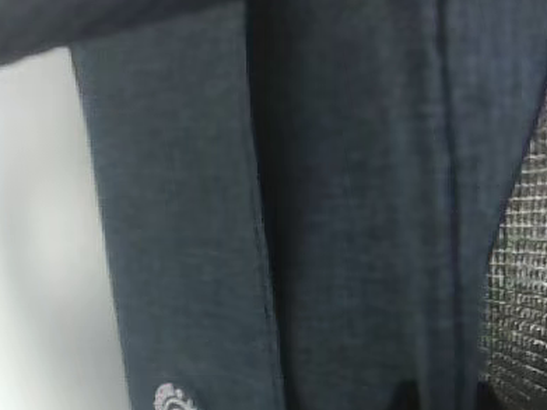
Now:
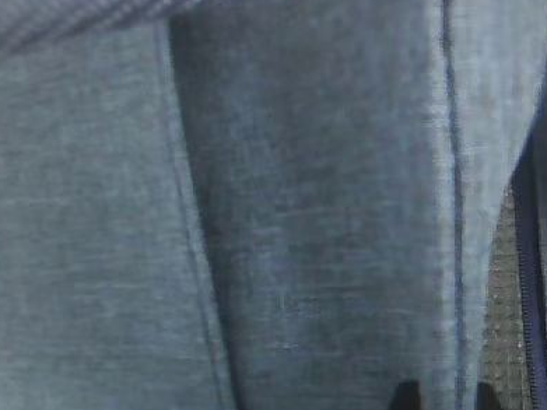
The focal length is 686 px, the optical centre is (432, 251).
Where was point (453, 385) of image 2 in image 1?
moved
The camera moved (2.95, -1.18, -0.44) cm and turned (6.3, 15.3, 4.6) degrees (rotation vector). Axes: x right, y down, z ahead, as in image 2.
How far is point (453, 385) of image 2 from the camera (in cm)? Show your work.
Same point in image 1: it moved, so can't triangulate
Estimated depth: about 10.7 cm
